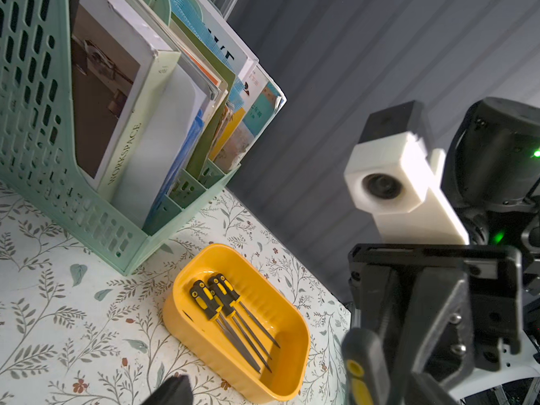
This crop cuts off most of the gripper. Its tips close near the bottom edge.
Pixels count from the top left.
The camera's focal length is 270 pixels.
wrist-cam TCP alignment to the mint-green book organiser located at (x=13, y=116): 12.3 in to the left, then 2.4 in up
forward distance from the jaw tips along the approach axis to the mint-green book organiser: 10.4 in
